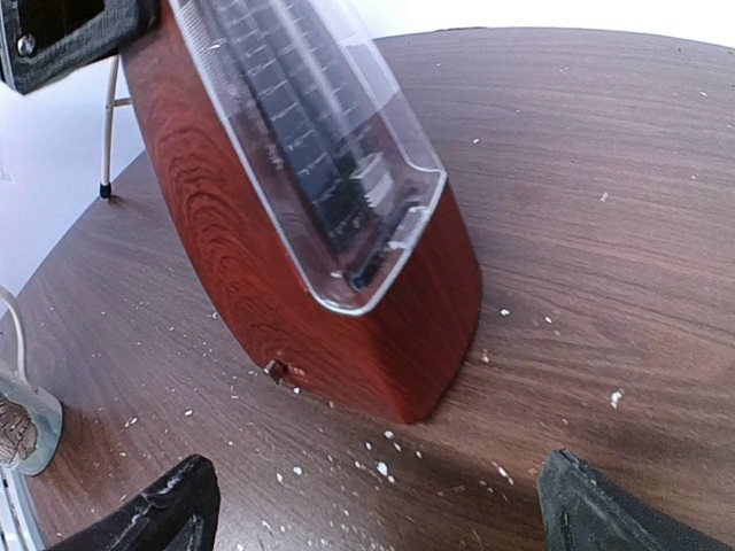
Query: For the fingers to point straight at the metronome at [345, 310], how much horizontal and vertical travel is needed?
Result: 1.0 cm to the left and 2.8 cm up in the tool frame.
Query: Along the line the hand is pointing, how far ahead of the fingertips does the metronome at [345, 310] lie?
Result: Approx. 4.3 cm.
